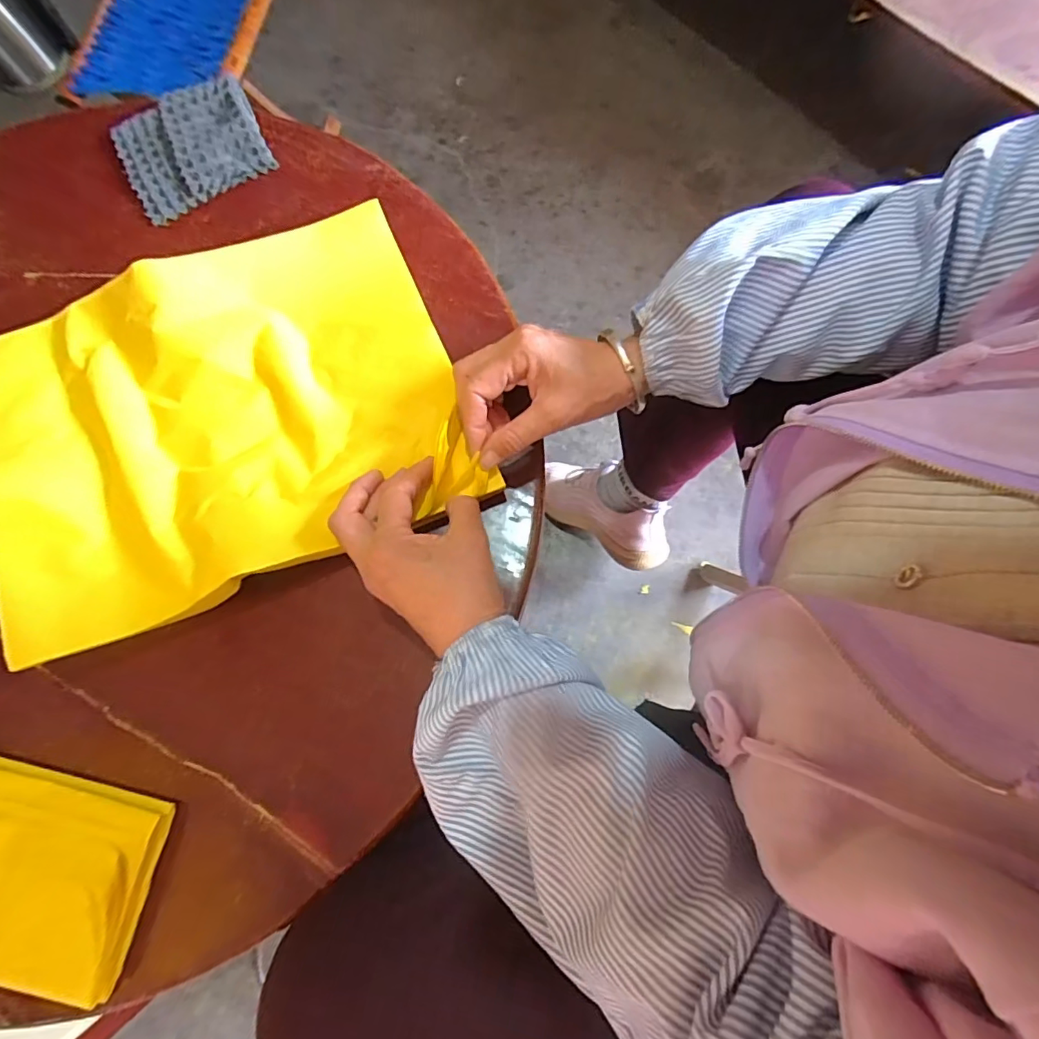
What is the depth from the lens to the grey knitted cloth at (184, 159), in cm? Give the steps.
Opposite edges: (126, 179), (255, 114)
Physical span across the line of sight ≈ 13.4 cm
Span in the image = sqrt((255 - 126)^2 + (179 - 114)^2) = 144 px
Focal length ≈ 520 px
Distance from the camera = focal length * physical span / span in the image = 520 * 13.4 / 144 = 48.4 cm
